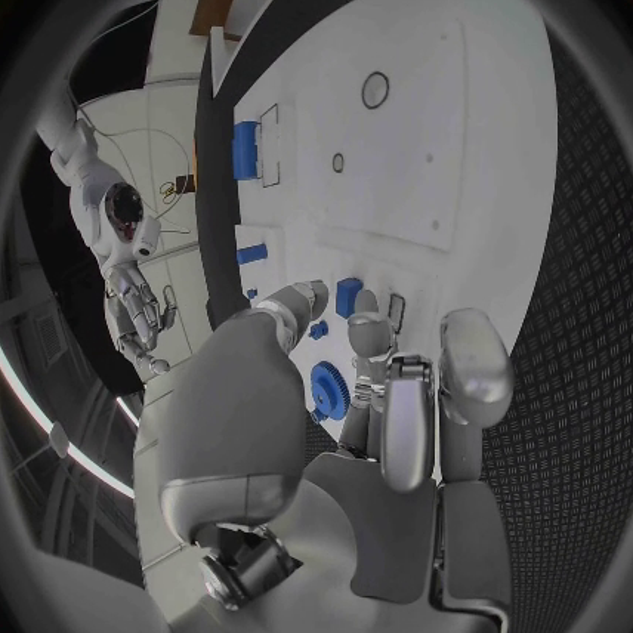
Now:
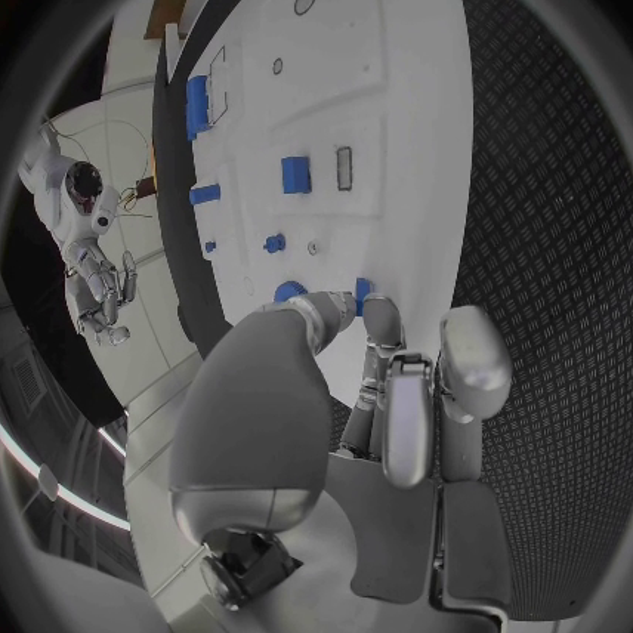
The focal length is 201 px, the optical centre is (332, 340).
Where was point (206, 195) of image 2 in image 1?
[251, 256]
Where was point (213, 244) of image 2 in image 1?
[255, 292]
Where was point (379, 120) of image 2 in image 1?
[434, 289]
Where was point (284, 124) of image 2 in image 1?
[339, 231]
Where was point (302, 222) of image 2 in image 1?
[347, 328]
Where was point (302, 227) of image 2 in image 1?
[346, 331]
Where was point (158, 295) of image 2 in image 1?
[189, 286]
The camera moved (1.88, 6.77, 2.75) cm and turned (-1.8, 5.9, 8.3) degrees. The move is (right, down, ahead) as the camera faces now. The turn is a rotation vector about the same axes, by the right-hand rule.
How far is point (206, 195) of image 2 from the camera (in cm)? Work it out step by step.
In image 1: (251, 256)
Lens distortion: too large to triangulate
Estimated depth ≈ 18.6 cm
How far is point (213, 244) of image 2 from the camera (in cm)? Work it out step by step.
In image 1: (255, 292)
Lens distortion: too large to triangulate
Estimated depth ≈ 25.4 cm
